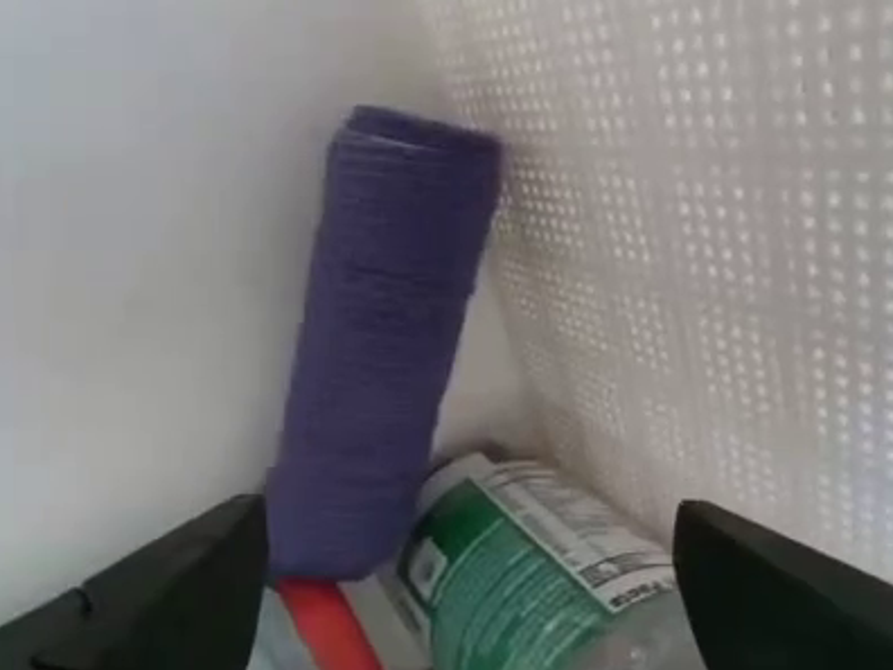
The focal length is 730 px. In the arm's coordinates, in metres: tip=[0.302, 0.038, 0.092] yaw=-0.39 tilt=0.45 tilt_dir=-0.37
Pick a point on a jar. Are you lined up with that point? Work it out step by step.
Jar: pixel (558, 607)
Going straight down, the gripper lands at: (341, 412)
Error right in the image ≈ 0.038 m
Error up in the image ≈ -0.042 m
Image right, in the arm's axes = (cos(yaw), sin(yaw)) = (cos(-0.39), sin(-0.39)) = (0.925, -0.380)
Image up, in the arm's axes = (-sin(yaw), cos(yaw)) = (0.380, 0.925)
Move = error right × image right + error up × image up = 0.038 × (0.925, -0.380) + (-0.042) × (0.380, 0.925) = (0.019, -0.053) m
Goal = tip + move = (0.302, 0.038) + (0.019, -0.053) = (0.321, -0.015) m
Length of the move = √(0.019² + (-0.053)²) = 0.056 m
Lined up (within 0.02 m)? 0.056 ≥ 0.02, so no
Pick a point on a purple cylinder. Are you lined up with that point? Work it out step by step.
Purple cylinder: pixel (370, 337)
Going straight down, the gripper lands at: (341, 412)
Error right in the image ≈ 0.007 m
Error up in the image ≈ 0.017 m
Image right, in the arm's axes = (cos(yaw), sin(yaw)) = (cos(-0.39), sin(-0.39)) = (0.925, -0.380)
Image up, in the arm's axes = (-sin(yaw), cos(yaw)) = (0.380, 0.925)
Move = error right × image right + error up × image up = 0.007 × (0.925, -0.380) + 0.017 × (0.380, 0.925) = (0.013, 0.013) m
Goal = tip + move = (0.302, 0.038) + (0.013, 0.013) = (0.315, 0.051) m
Length of the move = √(0.013² + 0.013²) = 0.018 m
Lined up (within 0.02 m)? 0.018 < 0.02, so yes
